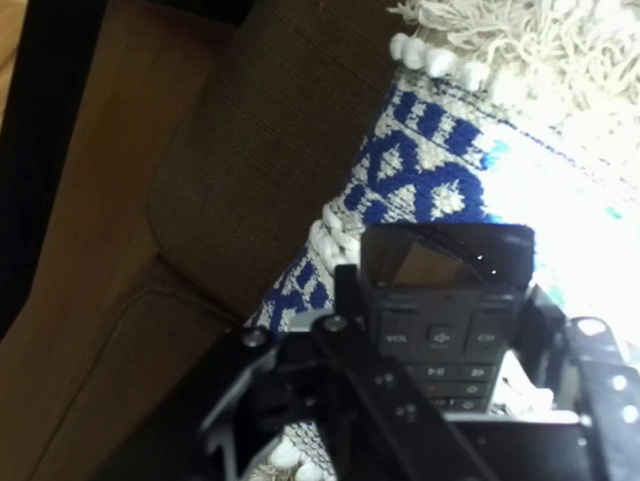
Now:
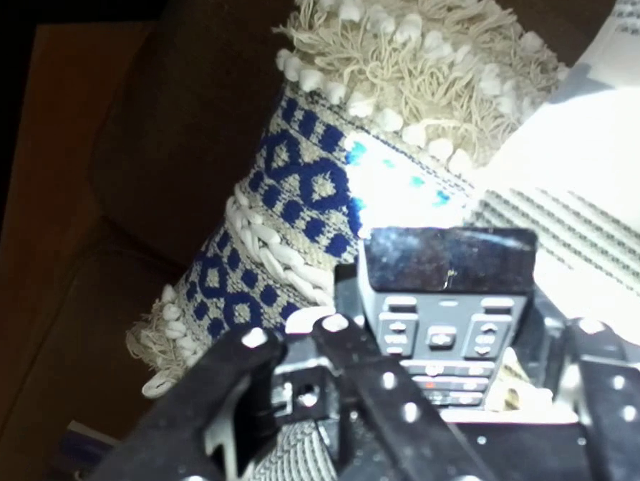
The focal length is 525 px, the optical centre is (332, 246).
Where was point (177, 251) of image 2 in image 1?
[238, 295]
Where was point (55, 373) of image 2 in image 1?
[84, 437]
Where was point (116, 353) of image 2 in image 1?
hidden
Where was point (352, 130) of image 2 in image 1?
[492, 125]
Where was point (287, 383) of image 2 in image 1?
moved
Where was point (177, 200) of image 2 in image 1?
[244, 233]
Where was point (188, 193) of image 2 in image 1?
[257, 224]
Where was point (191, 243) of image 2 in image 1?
[255, 285]
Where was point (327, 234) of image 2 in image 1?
hidden
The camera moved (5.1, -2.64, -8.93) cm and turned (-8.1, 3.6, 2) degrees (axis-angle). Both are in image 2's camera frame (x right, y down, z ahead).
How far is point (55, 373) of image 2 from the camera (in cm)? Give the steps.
Same point in image 1: (84, 437)
Lens distortion: small
With the camera's turn undone = (84, 437) rotated by (8.1, -3.6, -2) degrees = (59, 370)
Disparity in x = 59 - 55 = 4 px, too small to triangulate
Depth by eye ~ 67.0 cm
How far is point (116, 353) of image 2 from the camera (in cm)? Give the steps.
Same point in image 1: hidden, so can't triangulate
Depth by eye ~ 64.1 cm
